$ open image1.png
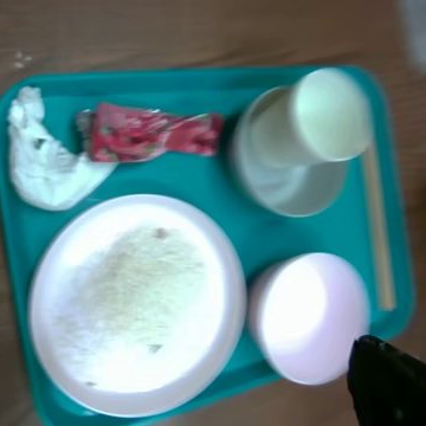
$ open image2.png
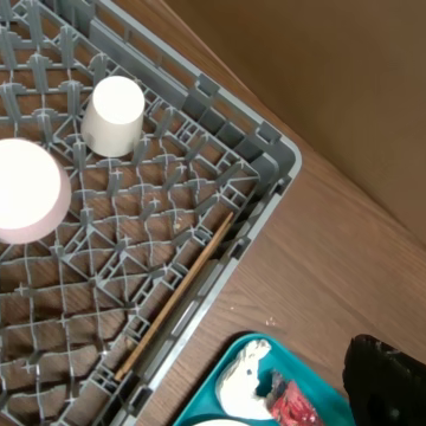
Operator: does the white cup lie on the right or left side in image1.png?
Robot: right
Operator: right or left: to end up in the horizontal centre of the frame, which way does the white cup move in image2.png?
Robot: right
